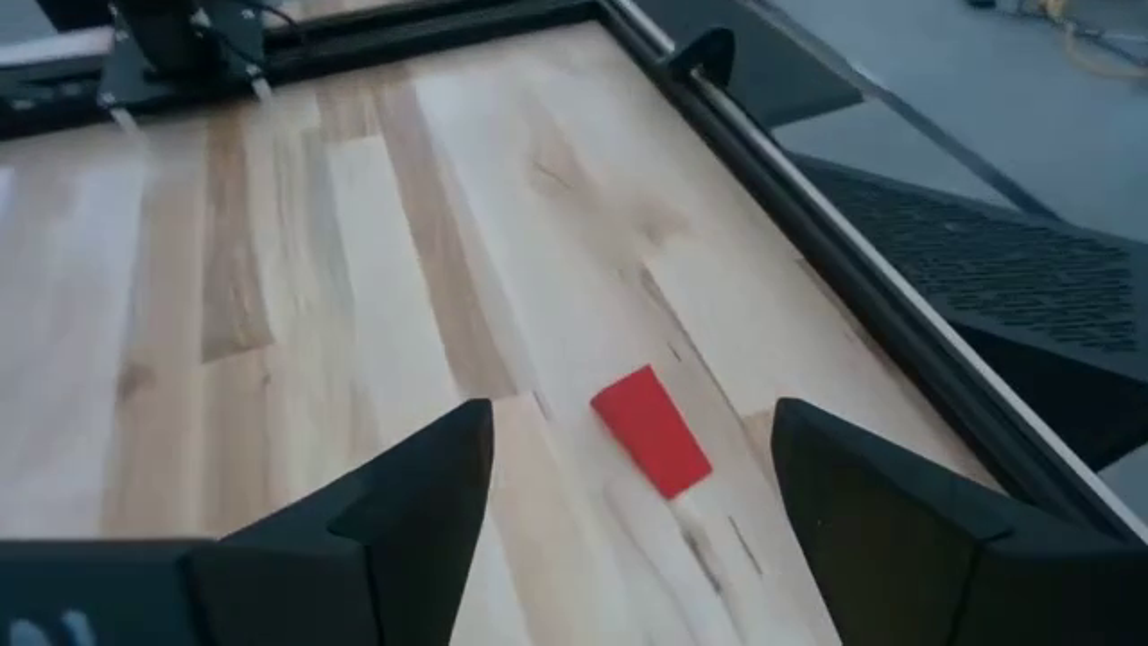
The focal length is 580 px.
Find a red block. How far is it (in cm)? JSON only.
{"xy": [653, 431], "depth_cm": 27.9}
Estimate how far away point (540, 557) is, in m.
0.256
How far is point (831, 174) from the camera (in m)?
0.839
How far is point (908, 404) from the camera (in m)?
0.298
